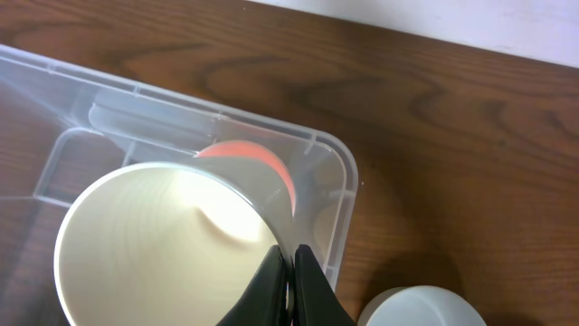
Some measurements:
(1) How far away from the viewer does pixel x=472, y=260 sit in centimetres? Answer in a sentence.
Solution: Pixel x=472, y=260 lies at roughly 30.5 centimetres from the camera.
(2) Say the depth of pixel x=153, y=227. In centimetres, please. Answer in a sentence.
Solution: Pixel x=153, y=227 appears at a camera distance of 11.8 centimetres.
(3) Of pixel x=284, y=277 and pixel x=78, y=51, which one is farther from the camera? Answer in a sentence.
Solution: Of pixel x=78, y=51 and pixel x=284, y=277, the one farther from the camera is pixel x=78, y=51.
(4) From where the camera stands, is pixel x=258, y=307 or pixel x=503, y=129 closer? Answer in a sentence.
Solution: Comparing pixel x=258, y=307 with pixel x=503, y=129, the nearer to the camera is pixel x=258, y=307.
(5) how far away is pixel x=536, y=177 from pixel x=153, y=227
In centimetres, please. Answer in a sentence.
Solution: In the real scene, pixel x=153, y=227 and pixel x=536, y=177 are separated by 39.8 centimetres, point to point.
